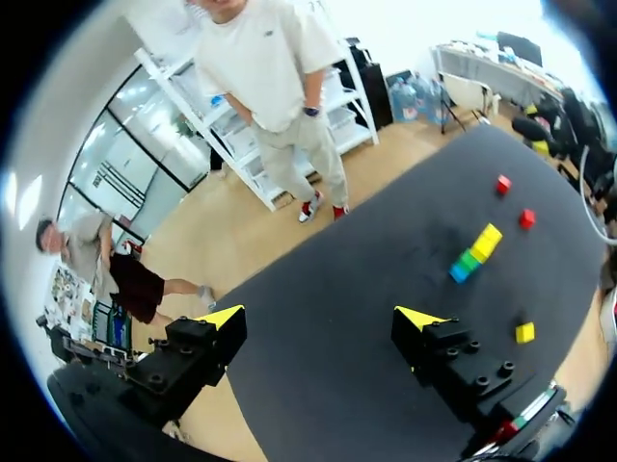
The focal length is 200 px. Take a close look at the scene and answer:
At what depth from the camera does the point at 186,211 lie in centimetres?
246.8

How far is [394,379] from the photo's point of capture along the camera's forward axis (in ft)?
0.930

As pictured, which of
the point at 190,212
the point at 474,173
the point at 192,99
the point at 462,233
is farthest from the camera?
the point at 190,212

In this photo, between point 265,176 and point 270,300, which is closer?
point 270,300

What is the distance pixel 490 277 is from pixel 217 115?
1.480 meters

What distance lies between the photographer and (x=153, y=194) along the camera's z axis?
243.4cm

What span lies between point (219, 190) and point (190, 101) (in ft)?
4.423

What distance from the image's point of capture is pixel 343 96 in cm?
125.9

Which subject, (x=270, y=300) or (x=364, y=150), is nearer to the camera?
(x=270, y=300)

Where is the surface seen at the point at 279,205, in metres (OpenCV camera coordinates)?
(-0.335, -0.257, 1.721)

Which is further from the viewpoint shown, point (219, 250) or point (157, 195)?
point (157, 195)

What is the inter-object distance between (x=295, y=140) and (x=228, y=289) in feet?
4.094

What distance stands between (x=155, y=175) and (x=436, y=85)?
3737 mm

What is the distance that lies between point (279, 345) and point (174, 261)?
229.2 cm

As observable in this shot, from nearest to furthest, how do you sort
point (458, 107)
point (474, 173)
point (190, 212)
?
1. point (474, 173)
2. point (458, 107)
3. point (190, 212)

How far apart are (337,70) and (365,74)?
0.358 m

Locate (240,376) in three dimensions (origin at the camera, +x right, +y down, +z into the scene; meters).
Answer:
(-0.191, 0.350, 0.384)

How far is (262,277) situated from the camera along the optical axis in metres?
0.507

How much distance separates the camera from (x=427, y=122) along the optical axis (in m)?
1.602

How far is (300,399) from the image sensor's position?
319mm

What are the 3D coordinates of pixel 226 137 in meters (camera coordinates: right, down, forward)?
(-0.600, -0.642, 1.118)

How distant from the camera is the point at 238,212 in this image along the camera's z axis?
6.342 ft

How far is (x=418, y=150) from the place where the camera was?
1465 mm
